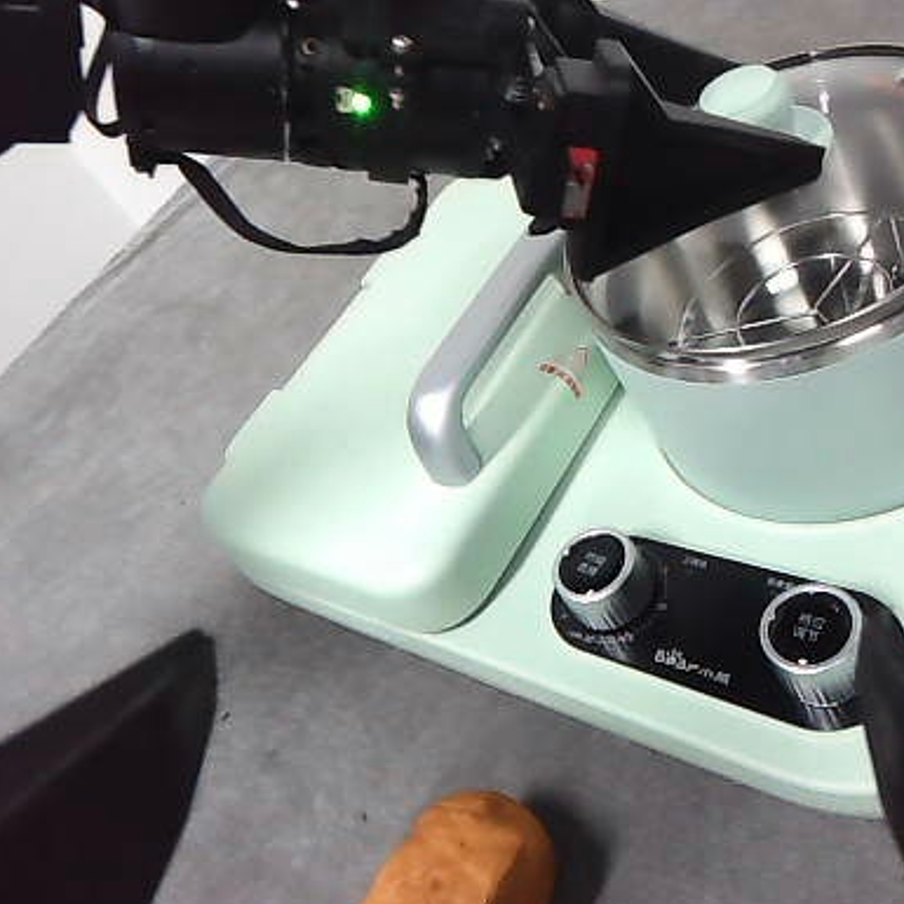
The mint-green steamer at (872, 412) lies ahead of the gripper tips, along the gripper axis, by 20.8 centimetres.
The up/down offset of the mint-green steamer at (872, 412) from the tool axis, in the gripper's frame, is 5.0 centimetres down.
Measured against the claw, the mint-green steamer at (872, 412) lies right.
